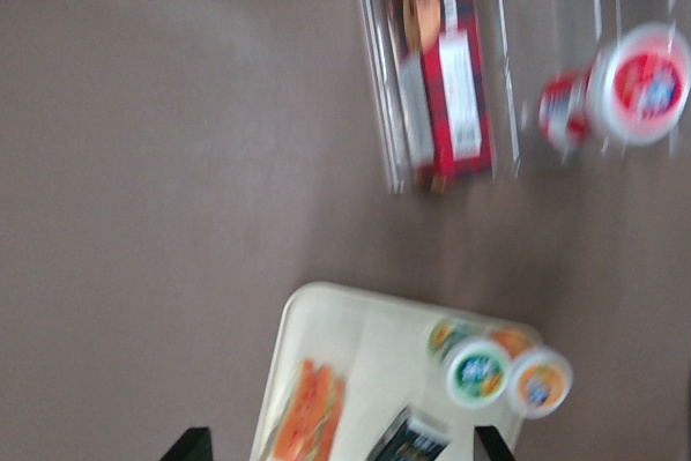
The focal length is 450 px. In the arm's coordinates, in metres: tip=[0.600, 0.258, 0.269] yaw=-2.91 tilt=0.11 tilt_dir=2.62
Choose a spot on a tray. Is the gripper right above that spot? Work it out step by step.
Tray: at (303, 334)
Going straight down, the gripper lands at: (343, 276)
Error right in the image ≈ -0.041 m
Error up in the image ≈ -0.055 m
Image right, in the arm's axes = (cos(yaw), sin(yaw)) = (cos(-2.91), sin(-2.91)) = (-0.973, -0.230)
Image up, in the arm's axes = (-sin(yaw), cos(yaw)) = (0.230, -0.973)
Move = error right * image right + error up * image up = -0.041 * (-0.973, -0.230) + (-0.055) * (0.230, -0.973) = (0.027, 0.063) m
Goal = tip + move = (0.600, 0.258) + (0.027, 0.063) = (0.627, 0.321) m
Length of the move = sqrt(0.027^2 + 0.063^2) = 0.069 m
Lined up (within 0.02 m)? 0.069 >= 0.02, so no
